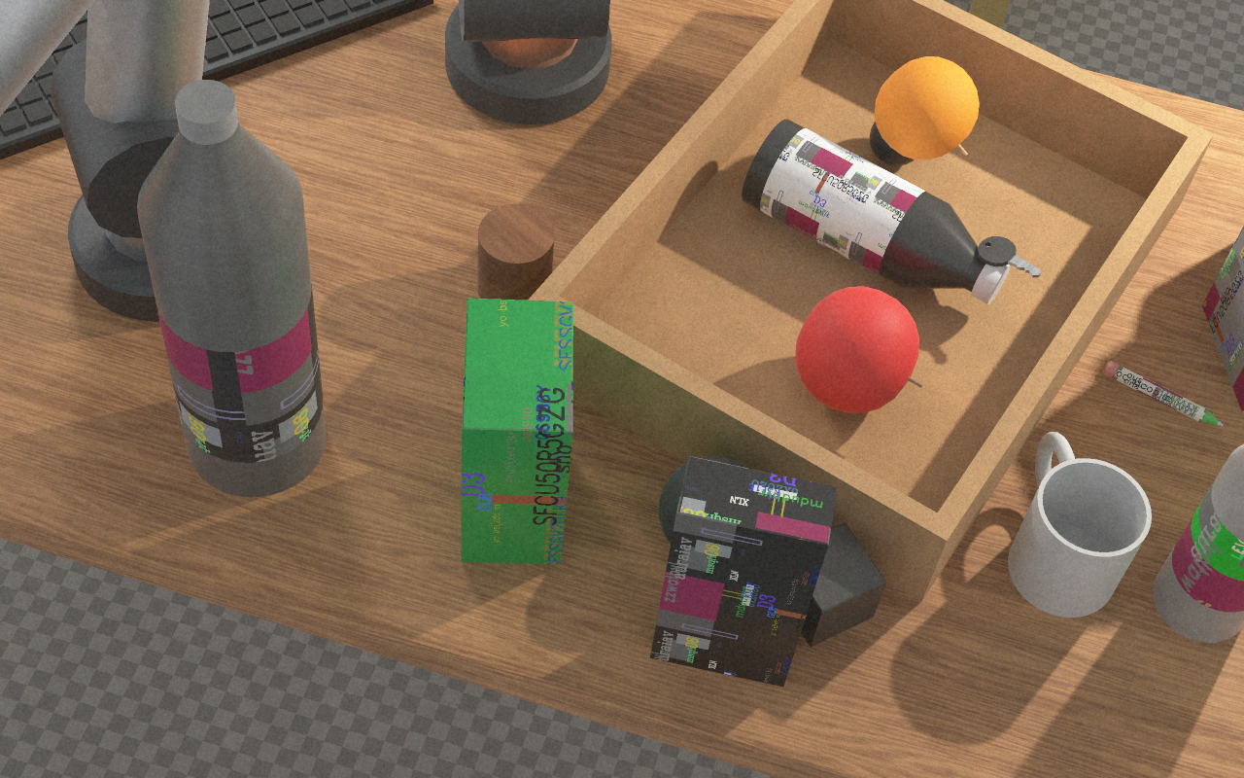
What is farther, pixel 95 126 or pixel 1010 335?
pixel 1010 335

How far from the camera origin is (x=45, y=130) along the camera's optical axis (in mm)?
1350

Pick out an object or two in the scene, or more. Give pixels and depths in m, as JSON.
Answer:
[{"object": "cylinder", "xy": [513, 252], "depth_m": 1.262}, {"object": "bottle", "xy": [234, 299], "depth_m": 1.044}]

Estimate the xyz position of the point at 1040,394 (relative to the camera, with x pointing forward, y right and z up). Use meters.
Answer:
(1.205, 0.260, -0.003)

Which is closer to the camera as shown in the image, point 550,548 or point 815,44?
point 550,548

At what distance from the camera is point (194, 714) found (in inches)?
83.58

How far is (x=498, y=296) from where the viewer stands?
4.231 feet

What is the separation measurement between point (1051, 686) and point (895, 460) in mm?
177

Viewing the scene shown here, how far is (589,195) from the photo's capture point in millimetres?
1369

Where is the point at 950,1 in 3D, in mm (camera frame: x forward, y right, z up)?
(2846, 483, 569)

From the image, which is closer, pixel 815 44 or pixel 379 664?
pixel 815 44

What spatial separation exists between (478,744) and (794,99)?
96.4 cm

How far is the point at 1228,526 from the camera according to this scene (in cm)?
110.8

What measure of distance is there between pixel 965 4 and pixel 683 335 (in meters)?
1.70

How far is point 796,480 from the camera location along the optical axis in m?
1.04

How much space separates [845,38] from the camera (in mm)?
1462

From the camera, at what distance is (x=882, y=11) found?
1.42 metres

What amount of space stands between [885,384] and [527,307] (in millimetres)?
248
